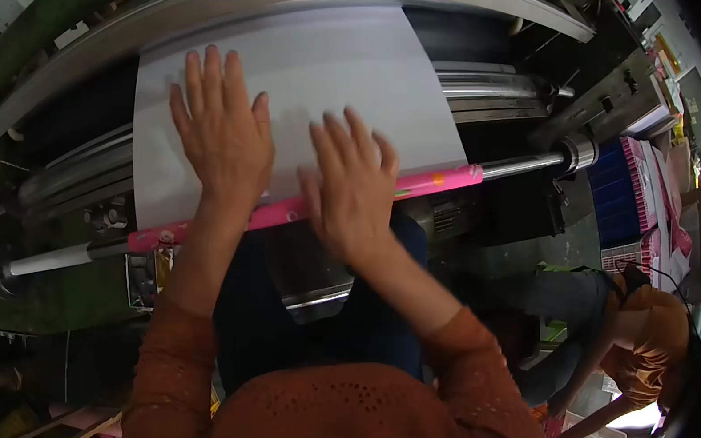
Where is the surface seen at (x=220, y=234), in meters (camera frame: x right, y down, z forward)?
(-0.119, 0.015, 0.231)

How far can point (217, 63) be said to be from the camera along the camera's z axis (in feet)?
0.650

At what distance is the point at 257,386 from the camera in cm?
22.8

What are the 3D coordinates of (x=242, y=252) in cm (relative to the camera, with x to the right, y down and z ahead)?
(-17.7, 5.7, 42.2)

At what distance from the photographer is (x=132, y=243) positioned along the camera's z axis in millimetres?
255

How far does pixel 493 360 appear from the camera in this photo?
26.1 centimetres

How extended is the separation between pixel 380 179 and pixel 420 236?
1.061 feet

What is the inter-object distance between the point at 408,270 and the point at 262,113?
216 mm

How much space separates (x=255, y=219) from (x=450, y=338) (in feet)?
0.859

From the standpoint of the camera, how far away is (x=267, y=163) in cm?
24.4

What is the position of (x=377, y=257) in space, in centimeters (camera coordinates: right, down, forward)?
(2.8, 3.8, 27.0)

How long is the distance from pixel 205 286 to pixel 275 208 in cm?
11.1

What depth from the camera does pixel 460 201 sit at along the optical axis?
830 millimetres

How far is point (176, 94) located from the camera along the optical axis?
7.82 inches

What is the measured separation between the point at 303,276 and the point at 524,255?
116.7cm

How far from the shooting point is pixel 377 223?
261mm

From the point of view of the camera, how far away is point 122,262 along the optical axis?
2.194 feet

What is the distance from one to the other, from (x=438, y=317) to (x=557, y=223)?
1.633ft
